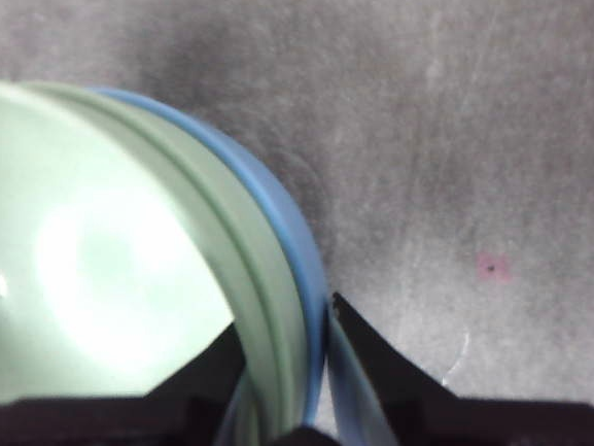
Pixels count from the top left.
Prompt: Could you work out the distance between the spot at pixel <507, 191> and the spot at pixel <172, 113> (cm)?
Response: 10.9 cm

Prompt: Can you see whether the spot at pixel <507, 191> or the spot at pixel <172, 113> is farther from the camera?
Response: the spot at pixel <507, 191>

Prompt: What's the camera depth reading for the spot at pixel <486, 110> (cm)?
Response: 15.5 cm

